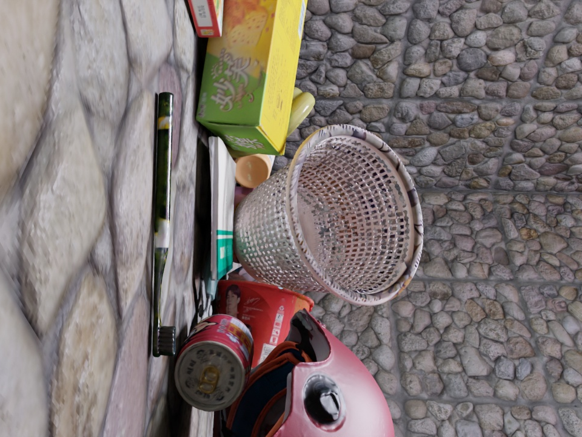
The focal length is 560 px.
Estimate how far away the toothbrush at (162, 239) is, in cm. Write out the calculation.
Edge pixels: (162, 92), (162, 354)
Real size across the line of sight ≈ 18.3 cm
Size in pixels = 354 − 92 = 262 px
Depth = focal length × real size ÷ size in pixels = 560 × 18.3 ÷ 262 = 39.1 cm
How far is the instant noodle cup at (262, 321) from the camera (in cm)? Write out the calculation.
Edge pixels: (251, 365), (313, 303)
Real size across the line of sight ≈ 11.9 cm
Size in pixels = √((313 − 251)² + (365 − 303)²) = 88 px
Depth = focal length × real size ÷ size in pixels = 560 × 11.9 ÷ 88 = 75.7 cm
